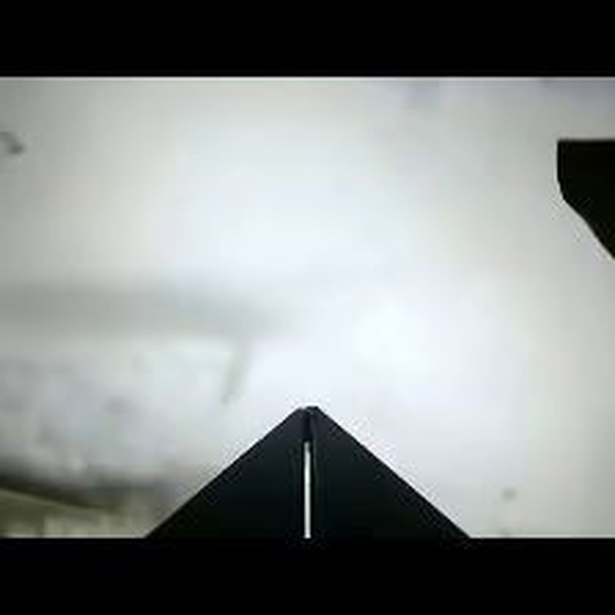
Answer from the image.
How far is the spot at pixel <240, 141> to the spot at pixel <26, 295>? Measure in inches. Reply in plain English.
I'd say 7.0 inches.
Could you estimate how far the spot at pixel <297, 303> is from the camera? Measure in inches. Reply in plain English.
Roughly 17.6 inches from the viewpoint.
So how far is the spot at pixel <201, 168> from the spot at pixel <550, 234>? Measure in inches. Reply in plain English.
Approximately 9.4 inches.
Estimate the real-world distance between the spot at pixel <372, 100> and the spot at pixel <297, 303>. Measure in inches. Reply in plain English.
It's about 5.8 inches.
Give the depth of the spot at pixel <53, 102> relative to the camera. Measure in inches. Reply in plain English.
Around 17.5 inches.
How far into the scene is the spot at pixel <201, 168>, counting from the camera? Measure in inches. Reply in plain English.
Roughly 17.3 inches.
